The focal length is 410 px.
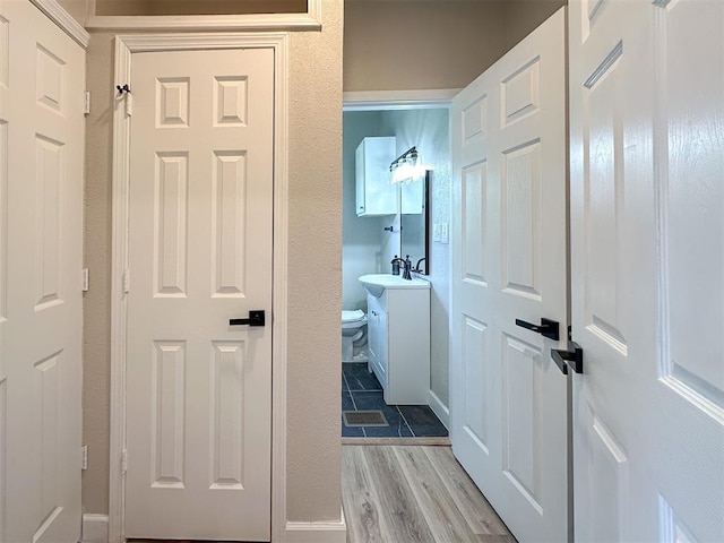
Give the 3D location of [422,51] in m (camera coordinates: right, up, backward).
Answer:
(0.37, 1.33, -2.46)

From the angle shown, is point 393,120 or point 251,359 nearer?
point 251,359

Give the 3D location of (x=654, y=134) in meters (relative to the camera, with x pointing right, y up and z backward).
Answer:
(0.48, 0.22, -0.66)

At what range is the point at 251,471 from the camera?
170 centimetres

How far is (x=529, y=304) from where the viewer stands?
1638 millimetres

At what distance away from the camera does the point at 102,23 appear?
1677 mm

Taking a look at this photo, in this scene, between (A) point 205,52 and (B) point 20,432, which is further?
(A) point 205,52

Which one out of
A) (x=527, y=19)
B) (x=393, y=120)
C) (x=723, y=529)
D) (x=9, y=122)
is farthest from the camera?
(x=393, y=120)

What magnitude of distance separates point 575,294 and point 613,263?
26 centimetres

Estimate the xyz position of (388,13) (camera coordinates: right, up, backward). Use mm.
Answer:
(160, 1558, -2451)

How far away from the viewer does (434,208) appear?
310 cm

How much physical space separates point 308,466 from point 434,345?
1.59 metres

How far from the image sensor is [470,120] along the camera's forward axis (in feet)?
7.04

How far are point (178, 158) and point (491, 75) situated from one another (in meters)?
1.47

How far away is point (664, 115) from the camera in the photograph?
63cm

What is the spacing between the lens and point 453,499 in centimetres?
204

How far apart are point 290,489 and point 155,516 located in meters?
0.58

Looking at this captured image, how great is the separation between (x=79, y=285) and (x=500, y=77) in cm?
203

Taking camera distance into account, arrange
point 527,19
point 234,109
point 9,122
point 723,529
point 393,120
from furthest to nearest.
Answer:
1. point 393,120
2. point 527,19
3. point 234,109
4. point 9,122
5. point 723,529

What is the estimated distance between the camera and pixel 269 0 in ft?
6.92

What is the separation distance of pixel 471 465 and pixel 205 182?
1.92m

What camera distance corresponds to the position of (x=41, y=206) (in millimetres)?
1447

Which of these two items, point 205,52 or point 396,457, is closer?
point 205,52
